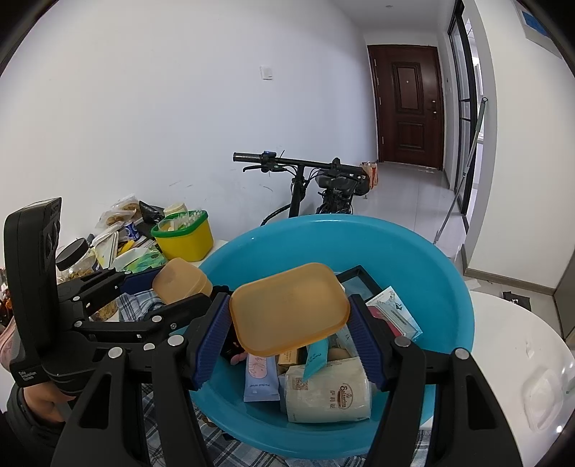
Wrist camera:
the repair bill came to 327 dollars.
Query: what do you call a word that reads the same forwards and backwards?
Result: a palindrome
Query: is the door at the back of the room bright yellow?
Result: no, it's dark brown
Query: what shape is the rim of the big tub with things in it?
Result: the rim of the tub is rounded.
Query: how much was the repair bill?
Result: 327 dollars
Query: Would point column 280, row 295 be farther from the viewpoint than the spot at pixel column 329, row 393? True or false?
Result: False.
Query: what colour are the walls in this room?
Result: white
